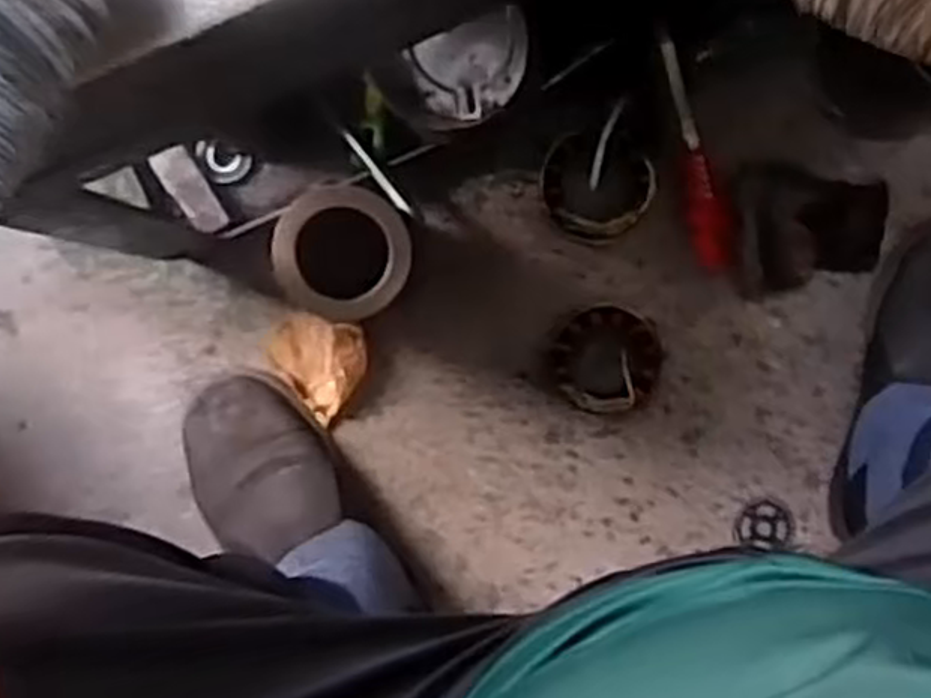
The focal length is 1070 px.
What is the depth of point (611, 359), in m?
0.803
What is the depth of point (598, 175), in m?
0.793
